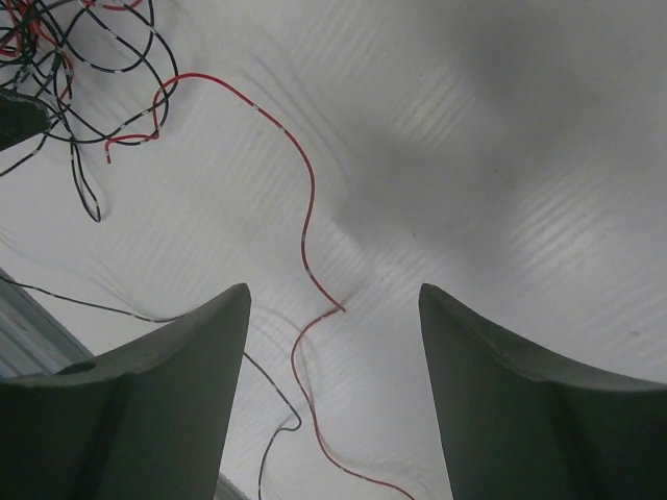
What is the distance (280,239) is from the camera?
0.688 ft

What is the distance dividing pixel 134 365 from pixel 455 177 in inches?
5.63

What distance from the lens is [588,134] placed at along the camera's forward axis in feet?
0.518

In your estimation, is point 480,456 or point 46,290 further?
point 46,290

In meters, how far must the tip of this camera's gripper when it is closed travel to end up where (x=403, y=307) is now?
0.064

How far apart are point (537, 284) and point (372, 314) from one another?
7.8cm

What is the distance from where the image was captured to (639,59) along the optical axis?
14.6 centimetres

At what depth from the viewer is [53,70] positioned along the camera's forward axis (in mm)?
214

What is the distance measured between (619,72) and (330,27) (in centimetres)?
11.1

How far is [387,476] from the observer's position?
242 mm

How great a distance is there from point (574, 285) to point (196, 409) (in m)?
0.160

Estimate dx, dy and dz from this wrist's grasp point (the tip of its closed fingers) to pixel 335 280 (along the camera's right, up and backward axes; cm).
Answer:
(0.0, 0.2, -5.9)

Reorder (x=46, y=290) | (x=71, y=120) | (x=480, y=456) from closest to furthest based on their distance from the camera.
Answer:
(x=480, y=456) → (x=71, y=120) → (x=46, y=290)

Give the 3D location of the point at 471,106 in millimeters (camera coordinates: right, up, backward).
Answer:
(54, 58, -166)

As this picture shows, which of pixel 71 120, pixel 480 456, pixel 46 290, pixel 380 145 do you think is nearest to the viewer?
pixel 480 456

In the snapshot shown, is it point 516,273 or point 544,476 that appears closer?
point 544,476

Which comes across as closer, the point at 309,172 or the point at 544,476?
the point at 544,476

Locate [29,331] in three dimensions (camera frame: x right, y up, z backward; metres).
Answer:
(-0.227, -0.060, -0.297)

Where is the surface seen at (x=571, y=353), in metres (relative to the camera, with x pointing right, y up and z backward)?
(0.107, -0.048, -0.187)

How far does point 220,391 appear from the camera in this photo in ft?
0.382

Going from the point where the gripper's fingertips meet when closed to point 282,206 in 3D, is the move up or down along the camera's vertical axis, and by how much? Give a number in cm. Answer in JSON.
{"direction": "up", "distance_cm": 3.9}

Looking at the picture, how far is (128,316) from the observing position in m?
0.259

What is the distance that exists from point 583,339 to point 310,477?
18.4 cm

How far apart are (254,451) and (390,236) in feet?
0.580

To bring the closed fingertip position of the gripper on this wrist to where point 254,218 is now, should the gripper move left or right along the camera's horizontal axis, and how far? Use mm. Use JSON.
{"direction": "left", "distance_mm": 41}

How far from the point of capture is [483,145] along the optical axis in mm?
169

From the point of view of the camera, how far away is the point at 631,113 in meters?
0.152
